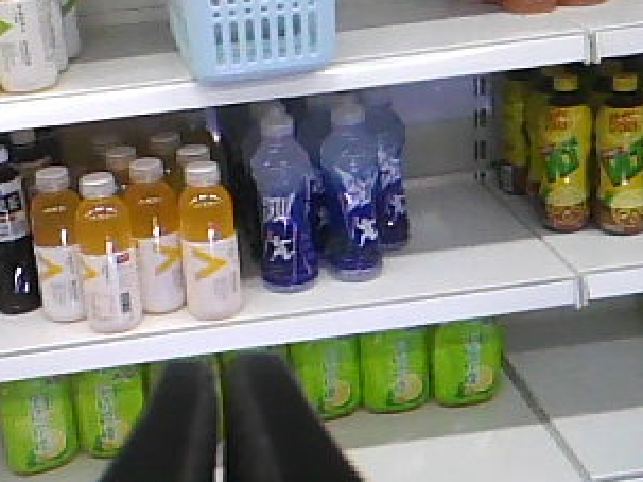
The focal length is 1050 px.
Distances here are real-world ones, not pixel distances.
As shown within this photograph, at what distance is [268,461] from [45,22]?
1.061 metres

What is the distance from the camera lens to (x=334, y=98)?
1.271 meters

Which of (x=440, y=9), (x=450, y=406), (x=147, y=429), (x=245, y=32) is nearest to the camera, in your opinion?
(x=147, y=429)

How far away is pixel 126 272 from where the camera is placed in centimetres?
119.6

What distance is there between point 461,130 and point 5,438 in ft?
2.604

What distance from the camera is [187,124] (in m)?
1.319

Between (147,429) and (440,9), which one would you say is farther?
(440,9)

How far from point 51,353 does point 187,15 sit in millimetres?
429

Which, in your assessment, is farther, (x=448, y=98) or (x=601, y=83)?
(x=448, y=98)

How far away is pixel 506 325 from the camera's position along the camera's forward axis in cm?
170.5

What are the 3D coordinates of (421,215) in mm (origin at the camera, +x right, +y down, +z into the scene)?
(139, -36, 1499)

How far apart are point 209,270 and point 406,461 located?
1.331ft

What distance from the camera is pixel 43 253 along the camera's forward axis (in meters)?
1.215

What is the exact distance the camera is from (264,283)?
4.330 ft

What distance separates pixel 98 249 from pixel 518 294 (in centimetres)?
50.5

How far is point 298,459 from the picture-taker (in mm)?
97

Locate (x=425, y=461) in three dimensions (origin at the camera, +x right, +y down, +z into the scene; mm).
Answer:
(133, 287, 1419)

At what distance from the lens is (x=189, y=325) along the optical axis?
1238 millimetres

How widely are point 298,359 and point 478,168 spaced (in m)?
0.427

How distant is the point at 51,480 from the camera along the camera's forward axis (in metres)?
1.394

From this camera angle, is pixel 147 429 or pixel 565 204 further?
pixel 565 204

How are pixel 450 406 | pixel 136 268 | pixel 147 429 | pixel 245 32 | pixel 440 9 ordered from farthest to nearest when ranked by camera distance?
pixel 450 406 → pixel 440 9 → pixel 136 268 → pixel 245 32 → pixel 147 429

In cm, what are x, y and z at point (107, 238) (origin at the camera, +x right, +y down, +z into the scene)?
(-24.2, -0.1, 117.2)
